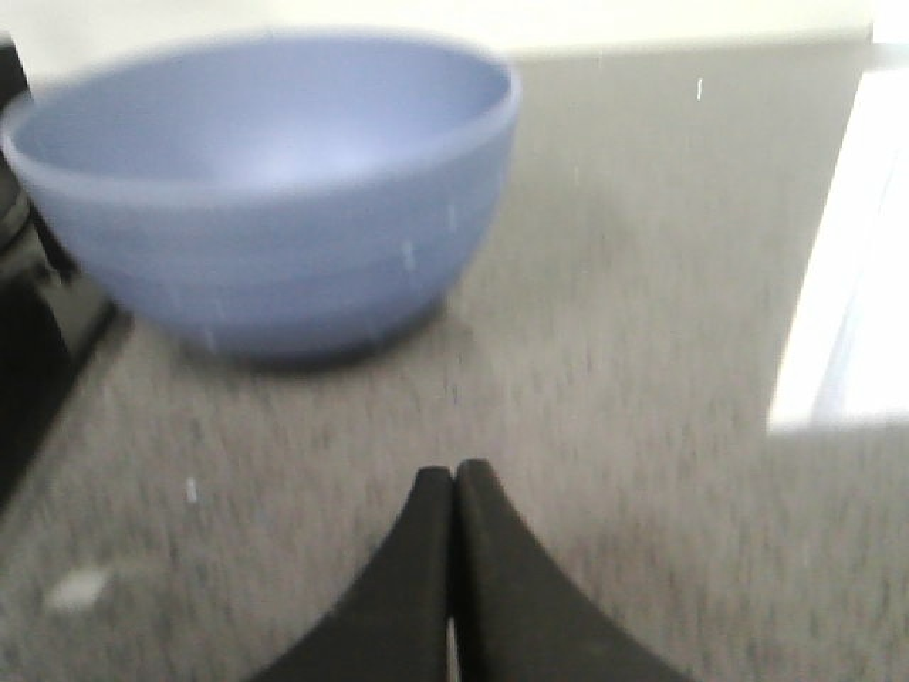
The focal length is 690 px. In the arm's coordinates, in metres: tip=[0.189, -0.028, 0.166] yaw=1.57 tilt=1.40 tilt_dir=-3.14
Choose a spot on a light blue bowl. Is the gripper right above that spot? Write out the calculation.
Light blue bowl: pixel (281, 195)
Spot straight below the gripper: (477, 681)
Error right in the picture ≈ -0.037 m
Error up in the picture ≈ 0.065 m
Picture right, in the arm's axes = (cos(yaw), sin(yaw)) = (cos(1.57), sin(1.57)) = (0.001, 1.000)
Picture up, in the arm's axes = (-sin(yaw), cos(yaw)) = (-1.000, 0.001)
Move = error right * picture right + error up * picture up = -0.037 * (0.001, 1.000) + 0.065 * (-1.000, 0.001) = (-0.065, -0.037) m
Target = tip + move = (0.189, -0.028) + (-0.065, -0.037) = (0.124, -0.065) m
Distance to move = sqrt((-0.065)^2 + (-0.037)^2) = 0.075 m
Lined up (within 0.02 m)? 0.075 >= 0.02, so no
